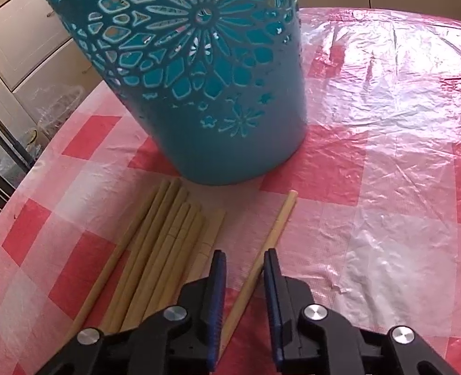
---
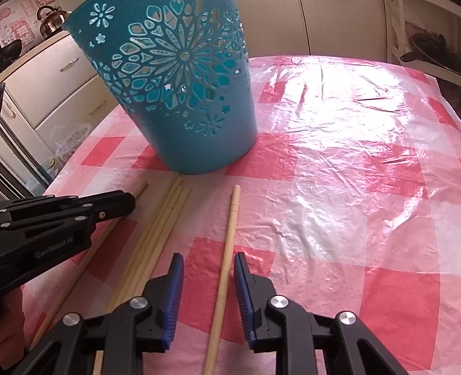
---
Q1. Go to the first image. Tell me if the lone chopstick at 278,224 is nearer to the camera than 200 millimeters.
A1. yes

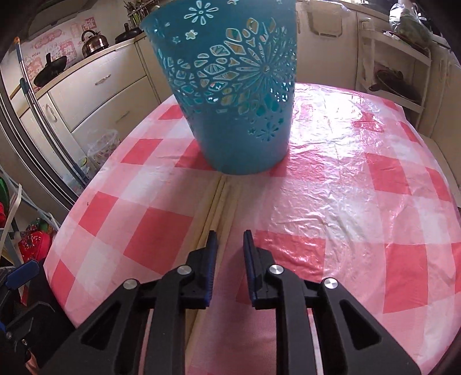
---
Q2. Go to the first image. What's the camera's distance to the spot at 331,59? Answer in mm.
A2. approx. 206 millimeters

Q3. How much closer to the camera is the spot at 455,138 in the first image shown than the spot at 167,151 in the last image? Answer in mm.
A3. 77 millimeters

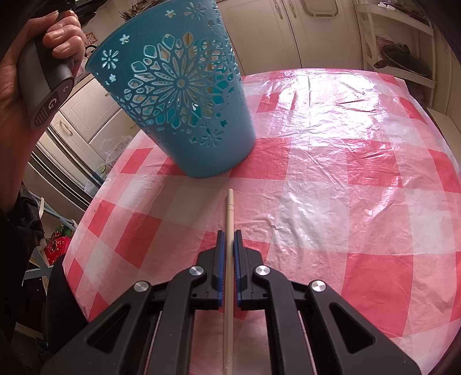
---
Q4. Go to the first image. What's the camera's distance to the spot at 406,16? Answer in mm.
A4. approx. 222 millimeters

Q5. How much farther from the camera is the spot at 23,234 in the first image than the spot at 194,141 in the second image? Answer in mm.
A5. 34 millimeters

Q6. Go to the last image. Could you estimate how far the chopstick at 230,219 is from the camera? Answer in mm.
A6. approx. 131 millimeters

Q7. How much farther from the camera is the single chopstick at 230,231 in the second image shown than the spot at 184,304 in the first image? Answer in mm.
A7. 48 millimeters

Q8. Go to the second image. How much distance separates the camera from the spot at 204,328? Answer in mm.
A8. approx. 100 millimeters

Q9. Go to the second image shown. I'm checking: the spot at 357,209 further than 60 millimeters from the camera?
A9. yes

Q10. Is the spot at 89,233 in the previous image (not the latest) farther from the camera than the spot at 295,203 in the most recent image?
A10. yes

